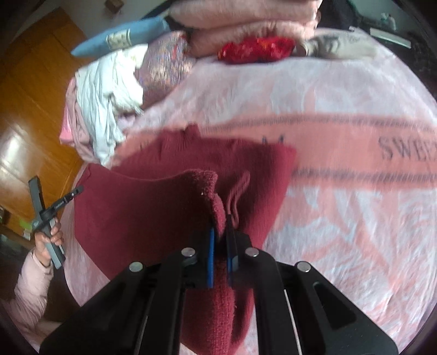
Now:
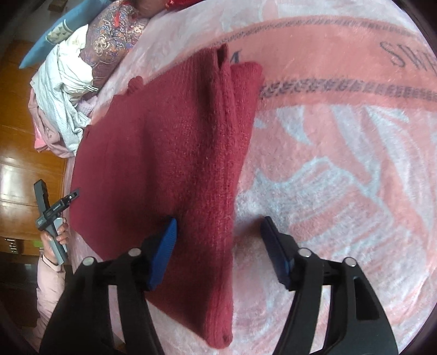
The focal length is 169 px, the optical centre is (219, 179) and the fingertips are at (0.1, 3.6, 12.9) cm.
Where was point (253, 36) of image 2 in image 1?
[295, 125]
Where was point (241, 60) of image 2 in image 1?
[285, 143]
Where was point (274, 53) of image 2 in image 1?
[307, 144]
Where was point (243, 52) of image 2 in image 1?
[287, 135]
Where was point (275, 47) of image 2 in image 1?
[309, 138]
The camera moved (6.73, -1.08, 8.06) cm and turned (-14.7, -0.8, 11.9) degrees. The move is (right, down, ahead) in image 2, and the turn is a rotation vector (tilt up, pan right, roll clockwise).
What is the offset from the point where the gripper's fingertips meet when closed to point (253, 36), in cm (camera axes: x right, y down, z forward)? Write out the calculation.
Match in image 1: (295, 125)
Lens distortion: too large to triangulate
Depth by eye ≈ 15.2 cm
Right of the camera ≈ 4.2 cm
Down from the camera ≈ -18.1 cm
Offset = (right, down, depth) - fingertips = (4.2, -18.1, 15.2) - (0.1, 3.6, 12.9) = (4.1, -21.7, 2.3) cm
Would closing now pinch that exact spot? no
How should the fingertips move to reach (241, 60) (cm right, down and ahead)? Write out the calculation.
Match in image 1: (285, 143)
Lens distortion: too large to triangulate
Depth by eye ≈ 15.5 cm
Right of the camera ≈ 2.5 cm
Down from the camera ≈ -13.6 cm
Offset = (right, down, depth) - fingertips = (2.5, -13.6, 15.5) - (0.1, 3.6, 12.9) = (2.4, -17.2, 2.6) cm
Would closing now pinch that exact spot? no
